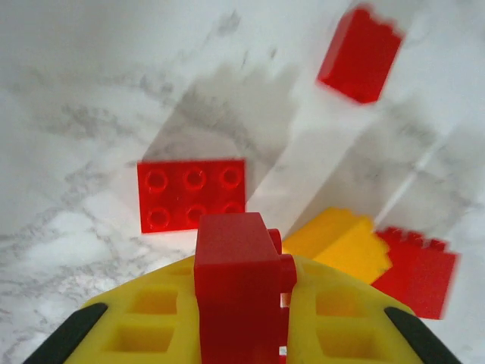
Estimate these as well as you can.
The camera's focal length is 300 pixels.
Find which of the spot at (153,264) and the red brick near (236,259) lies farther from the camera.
spot at (153,264)

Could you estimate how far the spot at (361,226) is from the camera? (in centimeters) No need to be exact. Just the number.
14

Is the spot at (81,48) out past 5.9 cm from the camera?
yes

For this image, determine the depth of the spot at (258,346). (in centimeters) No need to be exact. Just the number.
7

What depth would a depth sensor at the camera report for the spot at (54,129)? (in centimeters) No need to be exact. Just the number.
13

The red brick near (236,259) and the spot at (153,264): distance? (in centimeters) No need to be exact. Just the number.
9

